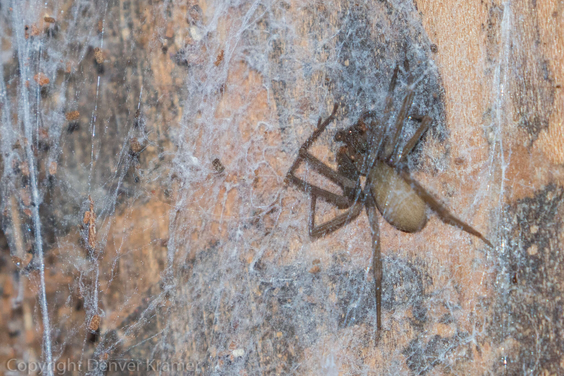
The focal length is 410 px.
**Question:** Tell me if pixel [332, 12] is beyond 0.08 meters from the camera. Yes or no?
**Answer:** No

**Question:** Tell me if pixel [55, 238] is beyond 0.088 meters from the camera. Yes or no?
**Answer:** No

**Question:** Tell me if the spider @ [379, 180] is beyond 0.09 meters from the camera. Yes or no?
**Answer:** No

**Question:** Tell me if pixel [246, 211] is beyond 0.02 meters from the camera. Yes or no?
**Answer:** Yes

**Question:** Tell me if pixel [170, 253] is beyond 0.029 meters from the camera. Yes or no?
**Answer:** Yes

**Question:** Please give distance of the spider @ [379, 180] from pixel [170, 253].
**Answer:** 0.024 meters

